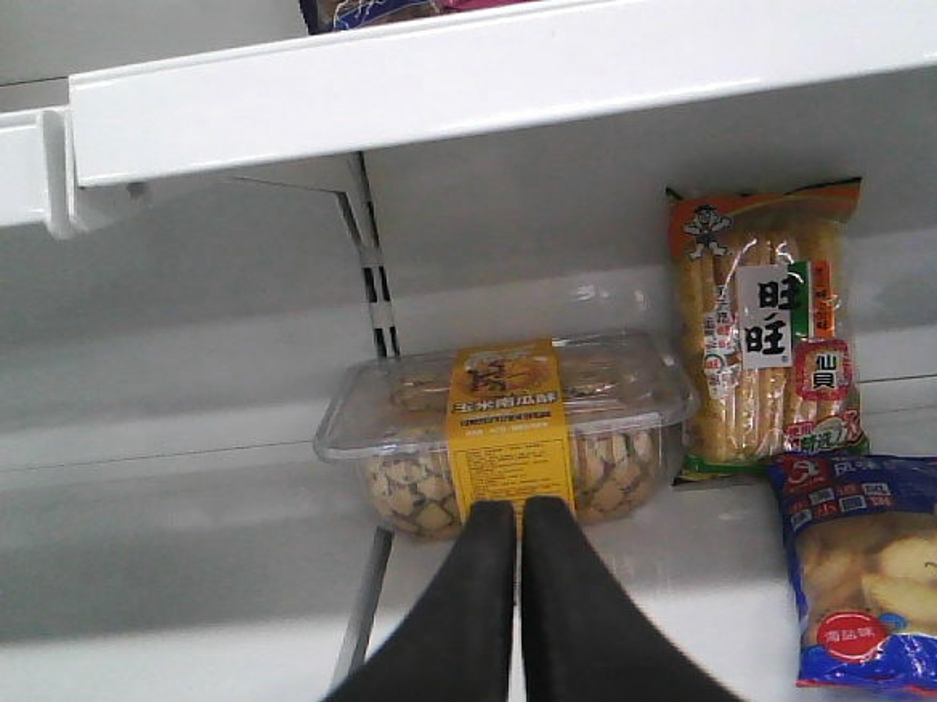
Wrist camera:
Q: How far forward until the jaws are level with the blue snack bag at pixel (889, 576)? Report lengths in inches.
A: Around 9.2 in
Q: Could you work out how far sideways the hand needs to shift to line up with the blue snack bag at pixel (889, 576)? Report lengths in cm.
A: 19.3 cm right
